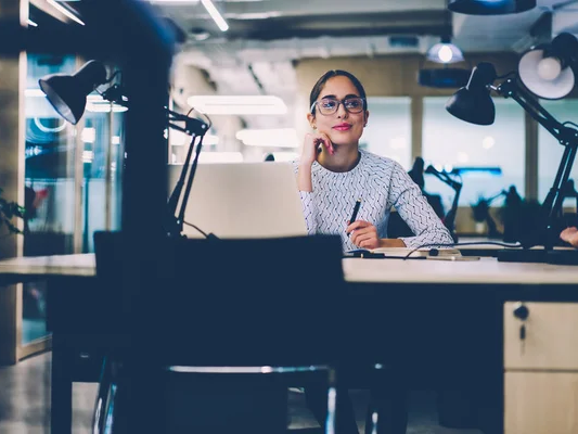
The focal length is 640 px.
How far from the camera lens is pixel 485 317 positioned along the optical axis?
1.50 meters

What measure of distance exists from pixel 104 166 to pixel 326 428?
5.60 meters

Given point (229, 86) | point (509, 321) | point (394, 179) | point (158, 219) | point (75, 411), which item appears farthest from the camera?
point (229, 86)

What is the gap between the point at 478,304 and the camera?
4.92ft

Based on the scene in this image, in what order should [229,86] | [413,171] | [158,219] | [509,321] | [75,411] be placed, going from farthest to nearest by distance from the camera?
[229,86] > [413,171] > [75,411] > [509,321] > [158,219]

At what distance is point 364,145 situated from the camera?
919 cm

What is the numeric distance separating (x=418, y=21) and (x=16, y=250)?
547 centimetres

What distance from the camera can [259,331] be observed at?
1169mm

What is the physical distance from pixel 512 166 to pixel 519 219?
11.8 feet

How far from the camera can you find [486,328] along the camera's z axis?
149 centimetres

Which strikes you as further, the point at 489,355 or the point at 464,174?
the point at 464,174

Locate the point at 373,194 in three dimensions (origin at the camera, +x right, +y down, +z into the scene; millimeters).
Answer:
(305, -80, 2327)

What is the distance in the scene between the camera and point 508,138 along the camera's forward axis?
341 inches

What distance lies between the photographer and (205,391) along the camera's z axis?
1311 millimetres

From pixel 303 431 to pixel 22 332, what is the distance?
140 inches

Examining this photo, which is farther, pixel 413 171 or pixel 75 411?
pixel 413 171

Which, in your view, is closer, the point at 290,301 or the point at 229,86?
the point at 290,301

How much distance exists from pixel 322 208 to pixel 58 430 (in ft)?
3.72

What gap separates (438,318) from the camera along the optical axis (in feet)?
5.07

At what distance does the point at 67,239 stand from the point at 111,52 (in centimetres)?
500

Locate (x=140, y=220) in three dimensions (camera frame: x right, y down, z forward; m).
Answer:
(-0.24, 0.01, 1.03)

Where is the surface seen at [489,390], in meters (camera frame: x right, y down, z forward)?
(0.46, 0.40, 1.48)

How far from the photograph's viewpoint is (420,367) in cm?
157
